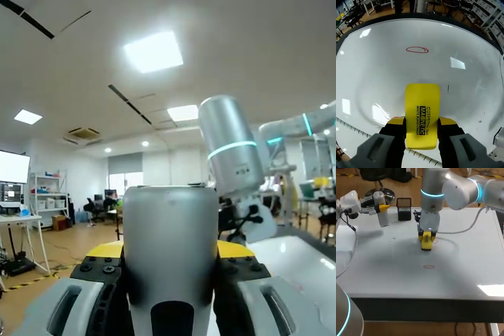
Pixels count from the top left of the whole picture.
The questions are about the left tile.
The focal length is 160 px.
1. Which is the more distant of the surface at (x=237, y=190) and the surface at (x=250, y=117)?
That's the surface at (x=250, y=117).
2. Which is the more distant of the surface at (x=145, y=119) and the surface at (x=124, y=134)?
That's the surface at (x=124, y=134).
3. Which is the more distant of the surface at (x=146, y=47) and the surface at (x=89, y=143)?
That's the surface at (x=89, y=143).
